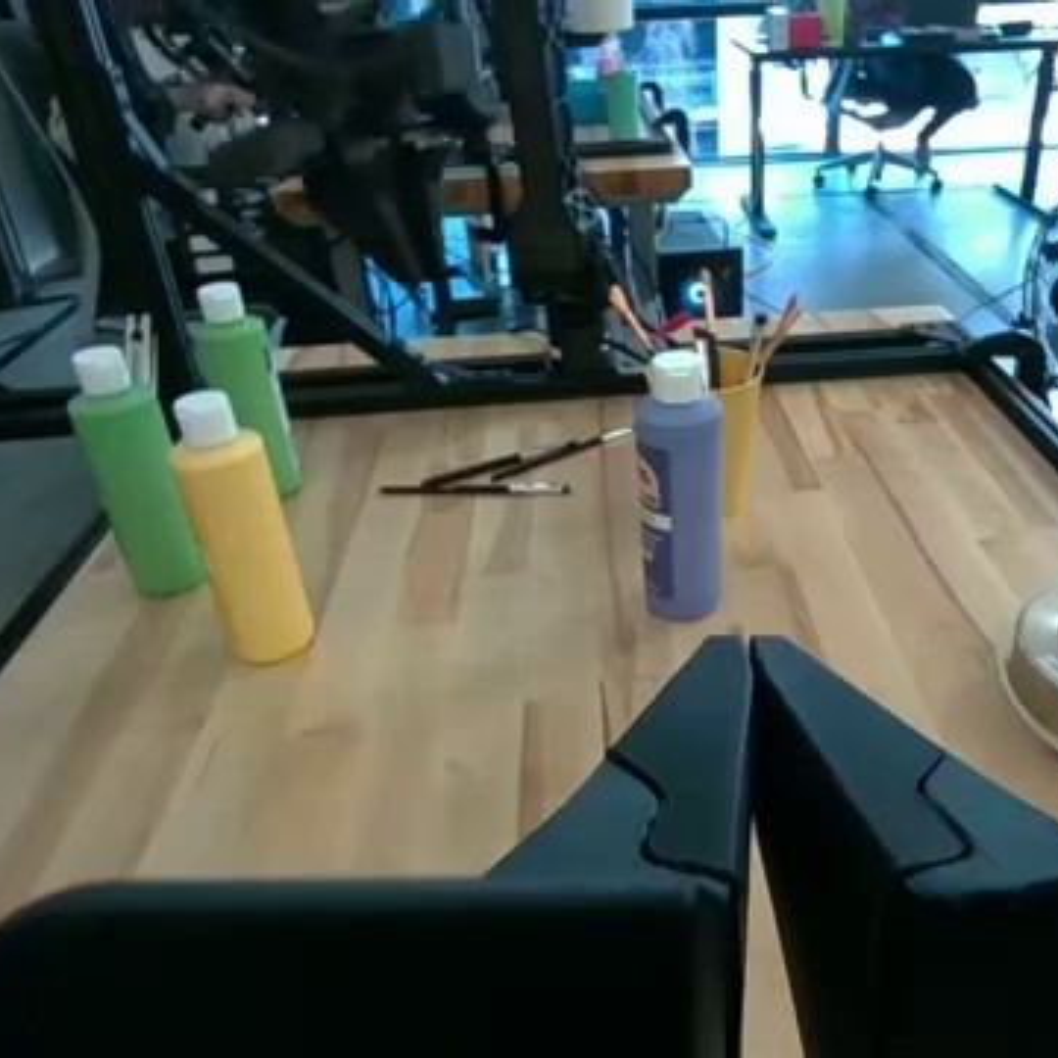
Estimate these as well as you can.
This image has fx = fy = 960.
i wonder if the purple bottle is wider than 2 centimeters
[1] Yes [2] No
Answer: 1
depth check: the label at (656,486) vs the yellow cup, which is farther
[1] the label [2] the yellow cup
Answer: 2
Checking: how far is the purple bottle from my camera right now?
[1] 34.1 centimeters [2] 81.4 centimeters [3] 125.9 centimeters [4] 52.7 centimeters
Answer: 4
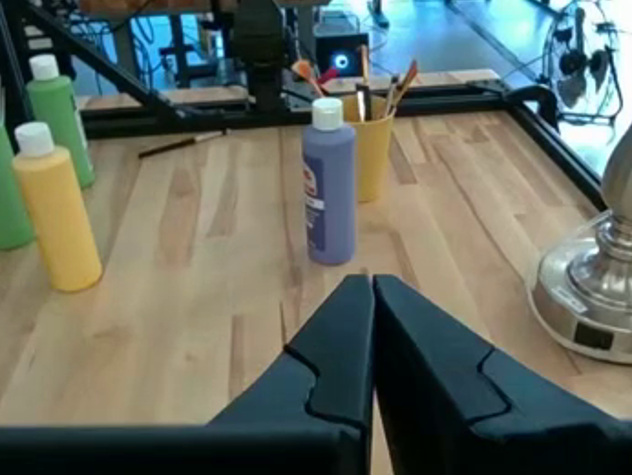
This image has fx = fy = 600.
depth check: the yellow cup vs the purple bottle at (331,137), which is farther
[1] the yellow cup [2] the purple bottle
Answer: 1
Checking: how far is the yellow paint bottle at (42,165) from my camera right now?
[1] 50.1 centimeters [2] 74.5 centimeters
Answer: 1
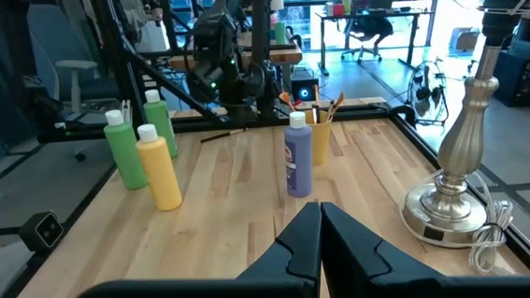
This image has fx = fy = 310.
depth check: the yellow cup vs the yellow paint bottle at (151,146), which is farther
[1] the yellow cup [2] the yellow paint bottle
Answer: 1
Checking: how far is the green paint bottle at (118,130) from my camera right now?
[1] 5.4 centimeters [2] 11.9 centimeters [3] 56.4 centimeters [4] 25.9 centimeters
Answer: 3
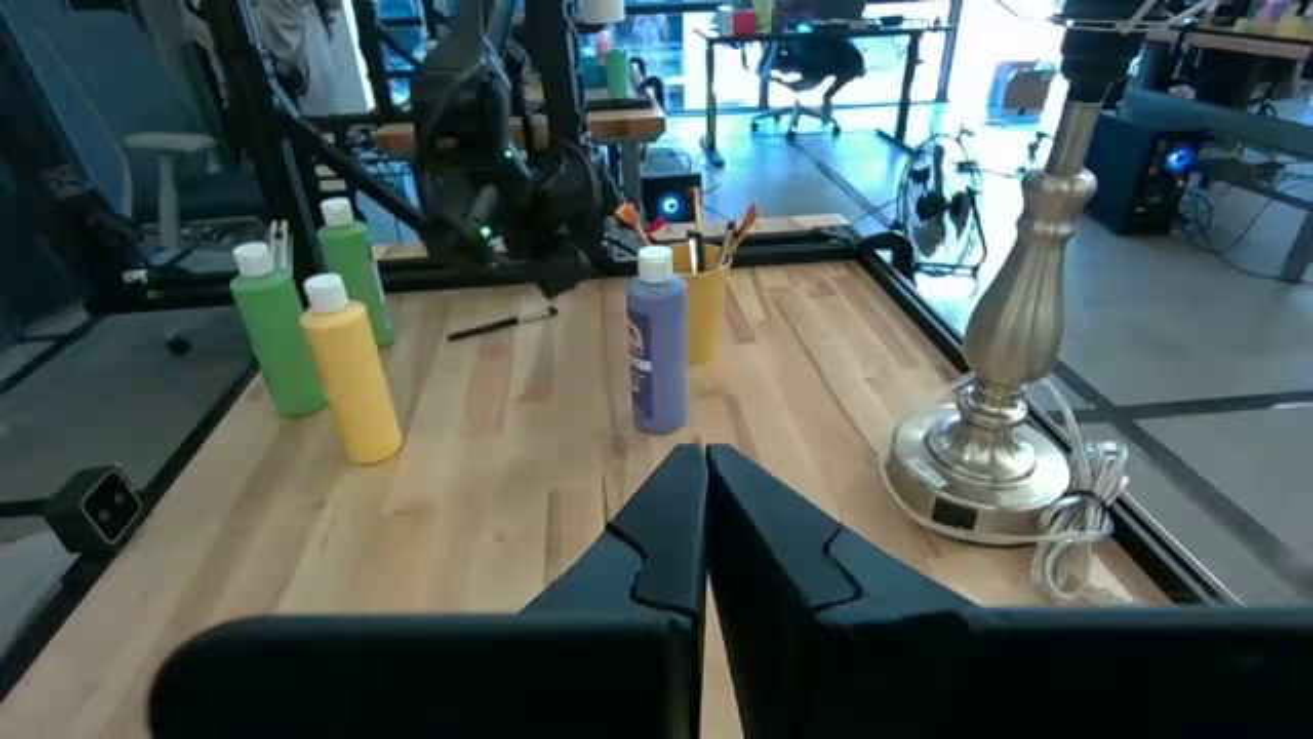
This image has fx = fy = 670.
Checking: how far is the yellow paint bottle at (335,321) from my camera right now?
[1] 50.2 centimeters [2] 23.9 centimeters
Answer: 1
